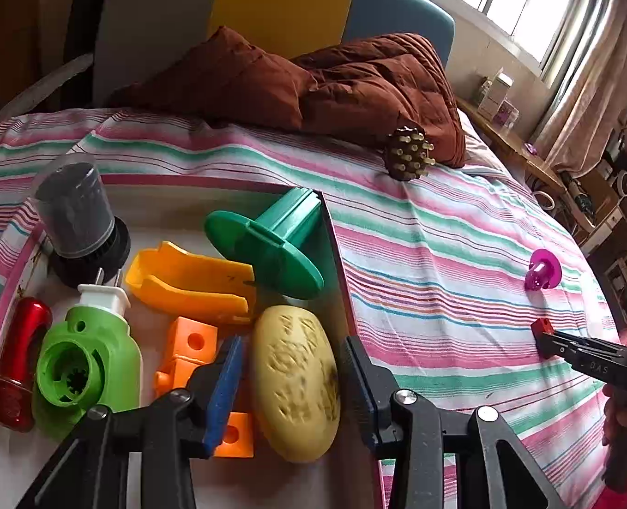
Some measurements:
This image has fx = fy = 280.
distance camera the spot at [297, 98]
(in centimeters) 28.8 cm
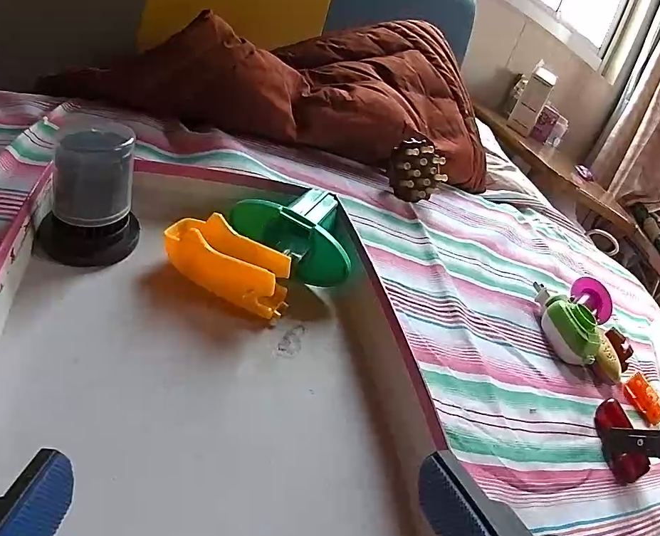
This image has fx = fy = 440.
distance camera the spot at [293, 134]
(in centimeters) 40.8 cm
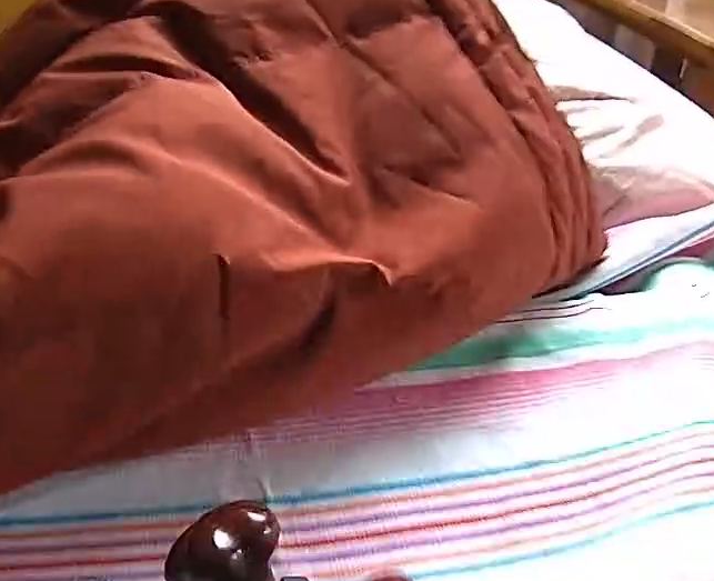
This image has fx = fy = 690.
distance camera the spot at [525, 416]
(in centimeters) 23.0 cm
